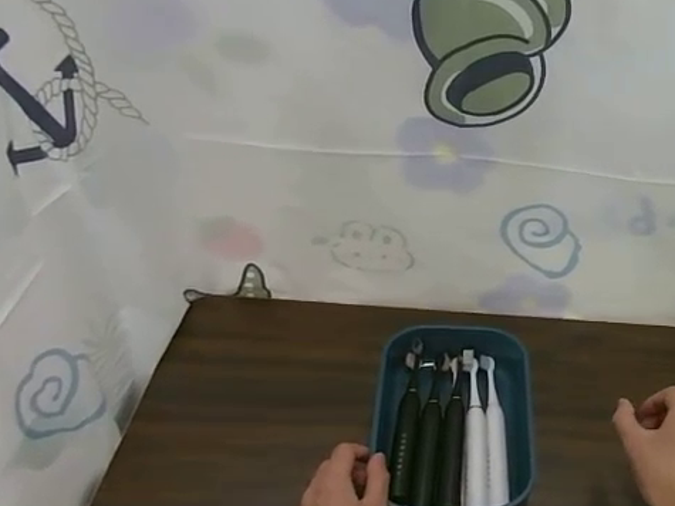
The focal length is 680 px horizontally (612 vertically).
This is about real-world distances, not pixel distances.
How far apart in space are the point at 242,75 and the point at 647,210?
448mm

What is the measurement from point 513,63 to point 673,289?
41.7 centimetres

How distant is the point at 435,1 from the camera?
23.70 inches

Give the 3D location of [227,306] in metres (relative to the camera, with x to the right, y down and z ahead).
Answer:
(-0.125, 0.071, 0.903)

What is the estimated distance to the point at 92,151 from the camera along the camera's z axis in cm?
73.5

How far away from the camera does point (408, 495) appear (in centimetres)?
66.5

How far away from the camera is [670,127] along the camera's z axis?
0.634 m

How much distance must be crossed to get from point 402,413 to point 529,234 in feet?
0.880

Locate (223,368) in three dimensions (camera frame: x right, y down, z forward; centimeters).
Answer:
(-11.9, 14.2, 82.7)

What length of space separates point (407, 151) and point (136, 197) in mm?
281

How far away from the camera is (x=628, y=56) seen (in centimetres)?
59.1

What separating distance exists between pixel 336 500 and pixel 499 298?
38.2 cm

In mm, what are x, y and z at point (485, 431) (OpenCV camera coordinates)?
(154, 216, 731)

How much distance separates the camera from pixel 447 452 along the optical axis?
70.2 centimetres

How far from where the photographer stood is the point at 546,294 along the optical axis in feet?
2.852

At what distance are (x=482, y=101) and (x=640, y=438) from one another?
15.08 inches

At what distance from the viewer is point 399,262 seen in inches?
33.81

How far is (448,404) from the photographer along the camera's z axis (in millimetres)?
751
